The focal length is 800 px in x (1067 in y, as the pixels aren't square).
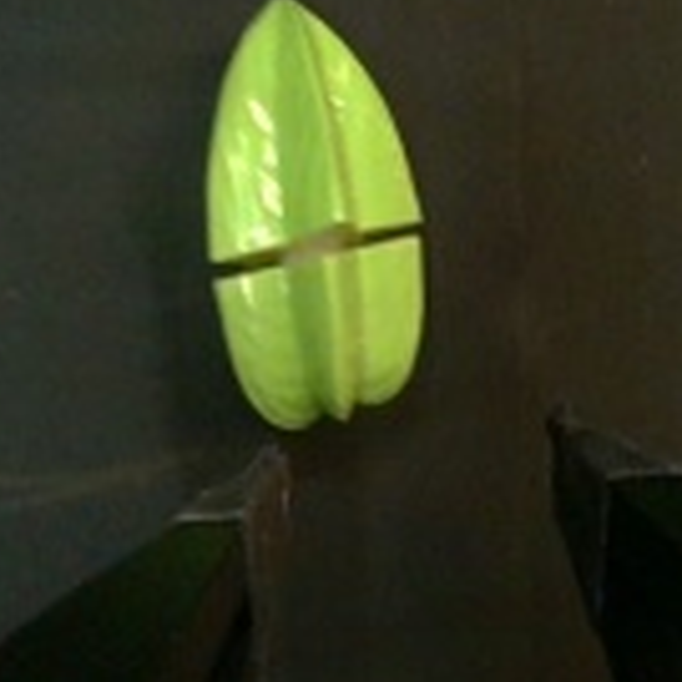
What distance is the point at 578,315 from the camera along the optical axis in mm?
236

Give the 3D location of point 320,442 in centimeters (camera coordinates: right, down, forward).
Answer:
(-0.5, 2.1, 22.0)

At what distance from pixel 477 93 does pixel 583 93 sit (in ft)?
0.112

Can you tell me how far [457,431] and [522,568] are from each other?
0.040 metres

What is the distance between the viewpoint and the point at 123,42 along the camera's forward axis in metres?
0.202

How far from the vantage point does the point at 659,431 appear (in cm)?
24.7

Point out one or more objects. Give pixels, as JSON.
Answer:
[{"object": "starfruit", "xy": [315, 214]}]

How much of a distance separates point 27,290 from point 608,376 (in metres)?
0.166

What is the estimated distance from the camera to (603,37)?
0.759ft

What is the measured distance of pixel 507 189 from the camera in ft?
0.748

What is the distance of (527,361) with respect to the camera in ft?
0.766

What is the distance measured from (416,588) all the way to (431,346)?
5.4cm

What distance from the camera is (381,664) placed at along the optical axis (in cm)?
23.0

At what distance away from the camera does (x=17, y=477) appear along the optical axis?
204 mm

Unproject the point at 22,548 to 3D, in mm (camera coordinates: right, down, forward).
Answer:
(-79, 39, 205)
